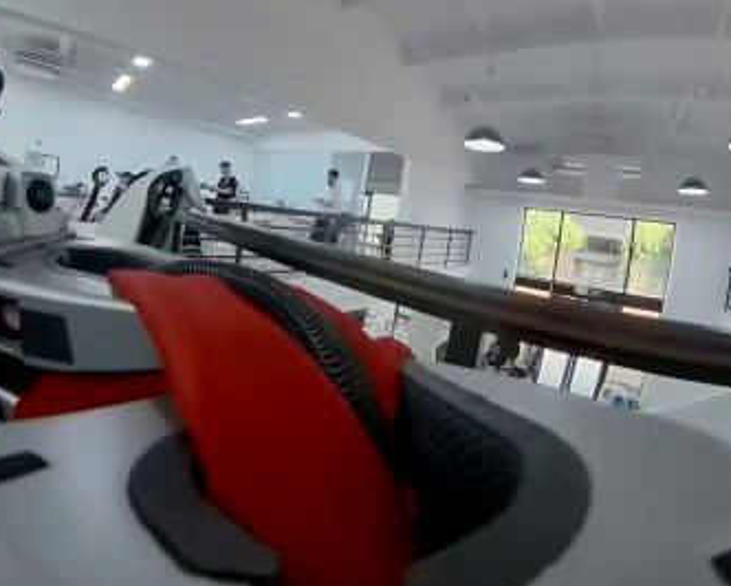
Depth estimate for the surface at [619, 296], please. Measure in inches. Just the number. 251.9
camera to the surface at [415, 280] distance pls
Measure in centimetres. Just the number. 67.1
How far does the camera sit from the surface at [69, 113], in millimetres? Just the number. 4673
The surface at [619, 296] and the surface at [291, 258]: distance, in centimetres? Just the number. 794.0
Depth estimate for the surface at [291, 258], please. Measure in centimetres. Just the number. 88.6
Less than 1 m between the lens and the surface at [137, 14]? no
